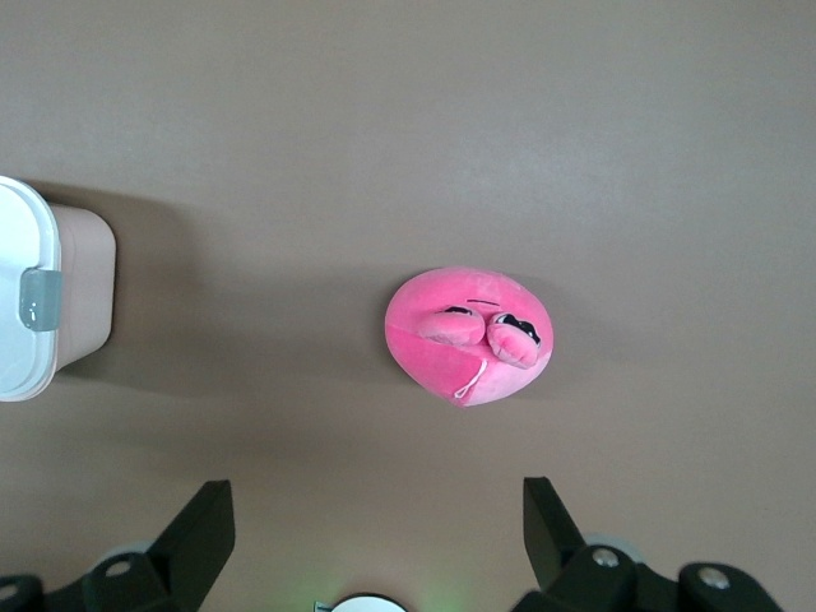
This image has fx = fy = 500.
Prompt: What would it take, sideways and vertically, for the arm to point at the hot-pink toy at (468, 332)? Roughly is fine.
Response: 6 cm to the right / 1 cm up

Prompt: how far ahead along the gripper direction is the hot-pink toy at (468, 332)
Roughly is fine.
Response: ~28 cm

